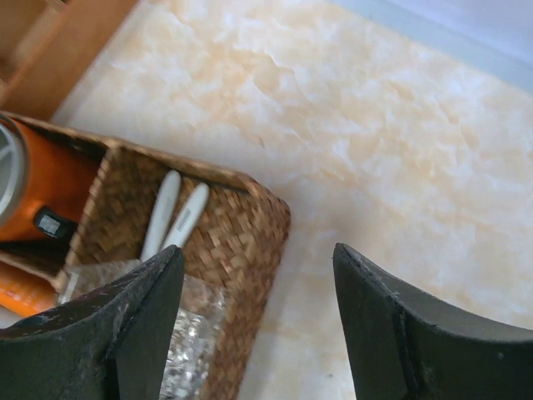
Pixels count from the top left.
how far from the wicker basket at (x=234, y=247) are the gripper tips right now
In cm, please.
About 13.1 cm.
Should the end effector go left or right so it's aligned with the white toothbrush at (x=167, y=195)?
Left.
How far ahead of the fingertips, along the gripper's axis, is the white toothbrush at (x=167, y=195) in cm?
About 10.9 cm.
